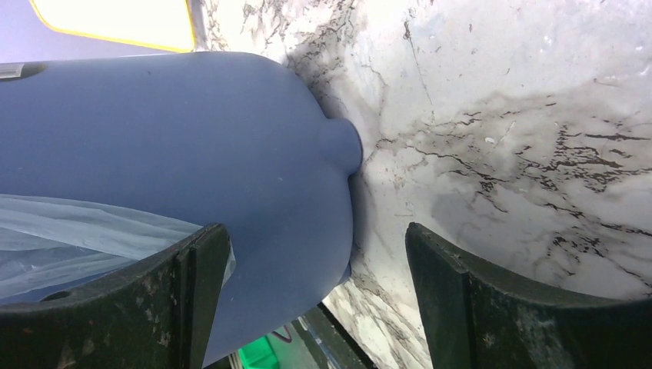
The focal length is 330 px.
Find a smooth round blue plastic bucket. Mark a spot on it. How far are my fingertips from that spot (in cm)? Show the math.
Where the fingertips would meet: at (316, 228), depth ≈ 14.9 cm
Smooth round blue plastic bucket: at (192, 138), depth ≈ 15.8 cm
Ahead = object depth - fingertip depth = 15.8 - 14.9 = 0.9 cm
Right of the fingertips ≈ -5.9 cm
Down from the fingertips ≈ -4.2 cm
Distance = √(ahead² + right² + down²) = √(0.9² + (-5.9)² + (-4.2)²) = 7.3 cm
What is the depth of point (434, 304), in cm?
10.9
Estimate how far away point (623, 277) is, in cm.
9.3
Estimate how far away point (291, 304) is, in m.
0.201
